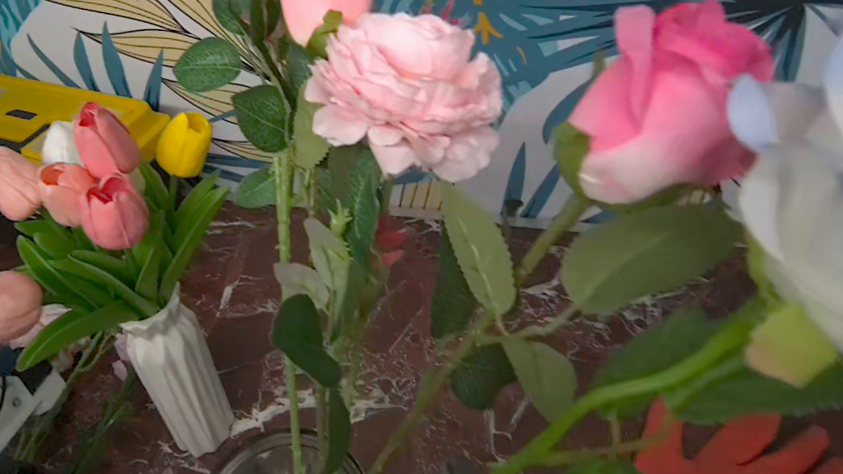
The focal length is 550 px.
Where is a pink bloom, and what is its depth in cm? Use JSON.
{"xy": [399, 86], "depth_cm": 19.1}
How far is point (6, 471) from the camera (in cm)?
40.6
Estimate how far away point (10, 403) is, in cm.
44.0
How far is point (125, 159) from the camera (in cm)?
33.5
